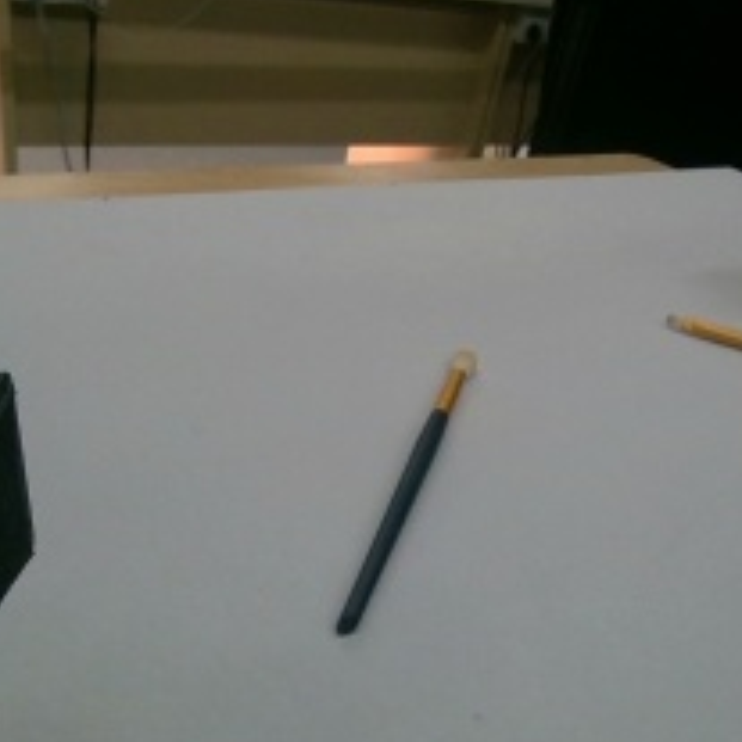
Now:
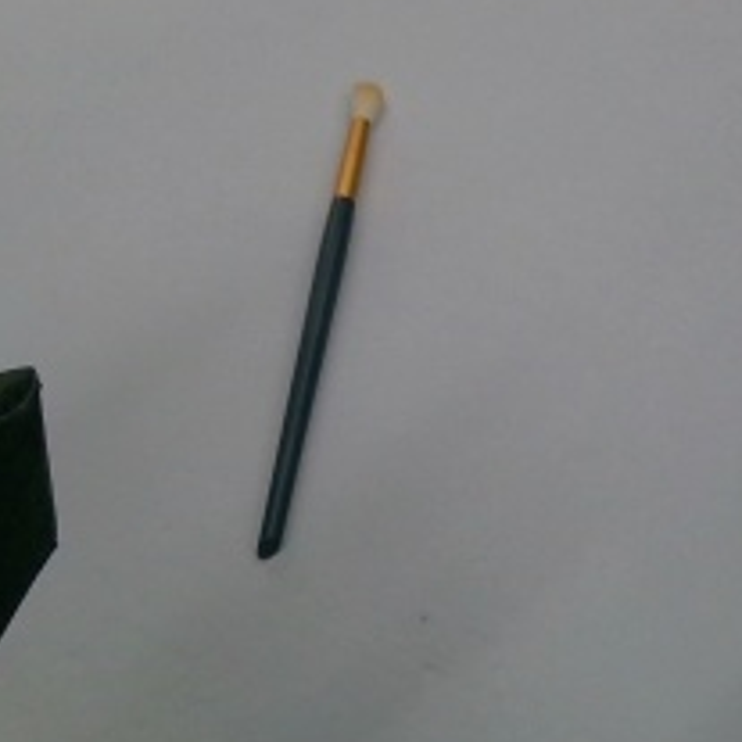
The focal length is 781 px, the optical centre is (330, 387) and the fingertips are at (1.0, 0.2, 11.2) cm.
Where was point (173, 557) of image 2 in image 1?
[259, 614]
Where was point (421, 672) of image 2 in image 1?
out of view
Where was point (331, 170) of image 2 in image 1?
[432, 395]
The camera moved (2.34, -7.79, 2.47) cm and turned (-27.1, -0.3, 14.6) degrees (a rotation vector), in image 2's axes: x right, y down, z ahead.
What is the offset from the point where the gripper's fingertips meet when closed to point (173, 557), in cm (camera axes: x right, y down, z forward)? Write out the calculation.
In image 1: (259, 614)
Lens distortion: small
Corrected for the turn = (259, 614) rotated by (27.1, 0.3, -14.6) degrees = (276, 251)
Shift in y = 251 - 557 = -306 px
Pixels from centre = 251 - 387 = -136 px
Depth = (focal length * move down - pixels from centre * move ahead) / shift = (781 * (-7.79) - (-136) * 2.47) / (-306) = (-6083.99 - (-335.92)) / (-306) = -5748.07 / (-306) = 18.8 cm
Right of the camera = (x - centre x) * depth / focal length = (173 - 330) * 18.8 / 781 = -3.8 cm
Down from the camera = (y - centre y) * depth / focal length = (557 - 387) * 18.8 / 781 = 4.1 cm
Offset = (right, down, depth) - fingertips = (-3.8, 4.1, 18.8) - (1.0, 0.2, 11.2) = (-4.8, 3.9, 7.6) cm
Between the fingers? no
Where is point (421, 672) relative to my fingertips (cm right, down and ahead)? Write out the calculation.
In image 1: out of view, so can't triangulate
Estimated depth ≈ 17.2 cm
Right of the camera = (x - centre x) * depth / focal length = (421 - 330) * 17.2 / 781 = 2.0 cm
Down from the camera = (y - centre y) * depth / focal length = (672 - 387) * 17.2 / 781 = 6.3 cm
Offset = (right, down, depth) - fingertips = (2.0, 6.3, 17.2) - (1.0, 0.2, 11.2) = (1.0, 6.1, 6.0) cm
Between the fingers? no
